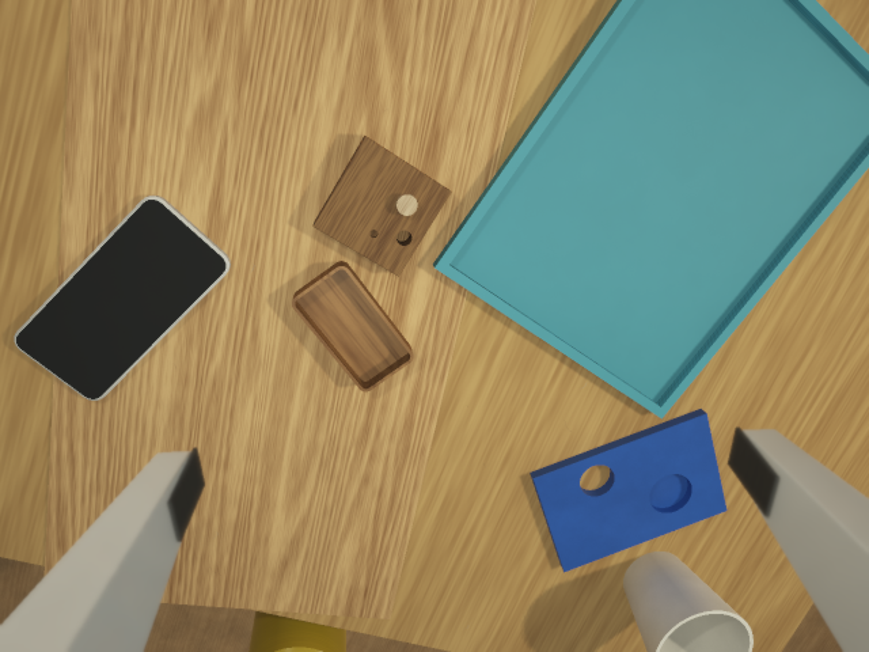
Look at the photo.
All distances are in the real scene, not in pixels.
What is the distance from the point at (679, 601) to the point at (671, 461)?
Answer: 0.113 metres
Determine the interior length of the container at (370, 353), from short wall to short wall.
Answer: 0.087 metres
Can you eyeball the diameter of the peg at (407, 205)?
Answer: 0.014 metres
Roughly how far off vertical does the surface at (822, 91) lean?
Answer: 90°
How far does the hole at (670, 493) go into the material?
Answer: 0.008 metres
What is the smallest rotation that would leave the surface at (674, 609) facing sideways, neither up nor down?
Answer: 8°
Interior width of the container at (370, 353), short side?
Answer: 0.044 metres
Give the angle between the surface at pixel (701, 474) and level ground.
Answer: 0°
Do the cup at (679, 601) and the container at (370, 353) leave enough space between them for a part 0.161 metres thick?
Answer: yes
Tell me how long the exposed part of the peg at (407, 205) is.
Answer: 0.007 metres
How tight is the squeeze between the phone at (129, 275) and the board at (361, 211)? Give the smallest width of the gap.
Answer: 0.065 metres
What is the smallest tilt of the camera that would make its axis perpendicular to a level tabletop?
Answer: 20°
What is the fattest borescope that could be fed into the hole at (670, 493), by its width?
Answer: 0.040 metres
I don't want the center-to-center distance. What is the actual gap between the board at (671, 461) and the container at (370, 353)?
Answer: 0.154 metres
